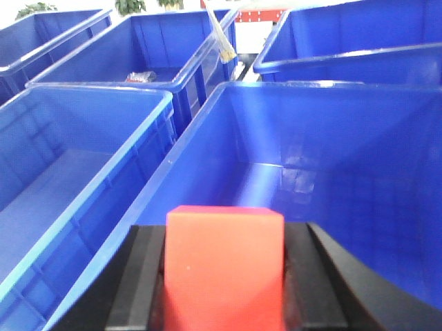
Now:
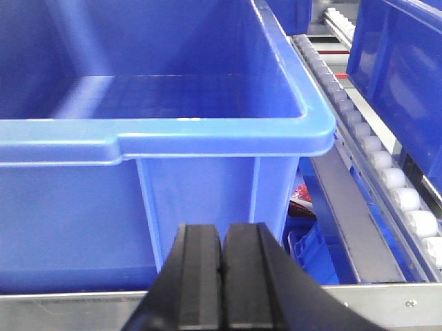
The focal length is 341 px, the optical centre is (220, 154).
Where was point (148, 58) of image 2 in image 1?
[319, 156]
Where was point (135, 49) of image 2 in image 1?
[308, 147]
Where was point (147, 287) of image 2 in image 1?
out of view
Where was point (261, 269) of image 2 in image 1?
on the gripper
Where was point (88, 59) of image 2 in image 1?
[261, 150]
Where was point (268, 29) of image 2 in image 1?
out of view
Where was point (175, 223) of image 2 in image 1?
out of view
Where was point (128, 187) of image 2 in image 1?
out of view
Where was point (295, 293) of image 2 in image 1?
on the gripper
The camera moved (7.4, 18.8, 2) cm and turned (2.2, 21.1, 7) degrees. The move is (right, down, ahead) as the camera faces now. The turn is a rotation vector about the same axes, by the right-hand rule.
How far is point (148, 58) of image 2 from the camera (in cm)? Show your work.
In image 1: (319, 156)
Lens distortion: small
With the camera's turn undone = (319, 156) rotated by (-2.2, -21.1, -7) degrees = (191, 165)
Shift in y = 165 - 58 = 107 px
Pixels from centre = 165 - 154 = 11 px
Depth = (focal length * move down - pixels from centre * move ahead) / shift = (341 * 18.8 - 11 * 2) / 107 = (6410.8 - 22) / 107 = 6388.8 / 107 = 59.7 cm
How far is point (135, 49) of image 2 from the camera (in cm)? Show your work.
In image 1: (308, 147)
Lens distortion: small
With the camera's turn undone = (308, 147) rotated by (-2.2, -21.1, -7) degrees = (180, 157)
Shift in y = 157 - 49 = 108 px
Pixels from centre = 157 - 154 = 3 px
Depth = (focal length * move down - pixels from centre * move ahead) / shift = (341 * 18.8 - 3 * 2) / 108 = (6410.8 - 6) / 108 = 6404.8 / 108 = 59.3 cm
